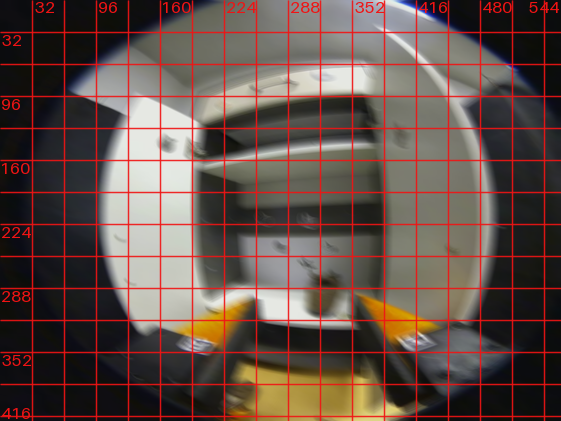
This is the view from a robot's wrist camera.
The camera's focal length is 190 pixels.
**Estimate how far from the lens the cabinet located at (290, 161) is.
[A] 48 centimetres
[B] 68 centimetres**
[A] 48 centimetres

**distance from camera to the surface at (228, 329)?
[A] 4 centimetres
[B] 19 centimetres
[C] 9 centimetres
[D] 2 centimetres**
[C] 9 centimetres

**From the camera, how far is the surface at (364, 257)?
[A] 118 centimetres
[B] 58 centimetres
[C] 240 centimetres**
[B] 58 centimetres

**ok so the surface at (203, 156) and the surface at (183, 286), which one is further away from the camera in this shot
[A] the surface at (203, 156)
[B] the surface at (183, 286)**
[A] the surface at (203, 156)

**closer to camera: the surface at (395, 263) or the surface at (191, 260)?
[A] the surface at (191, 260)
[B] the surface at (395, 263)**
[B] the surface at (395, 263)

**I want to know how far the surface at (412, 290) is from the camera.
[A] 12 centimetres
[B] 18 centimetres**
[B] 18 centimetres

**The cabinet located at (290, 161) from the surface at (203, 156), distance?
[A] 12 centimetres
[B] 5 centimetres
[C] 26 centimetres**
[C] 26 centimetres

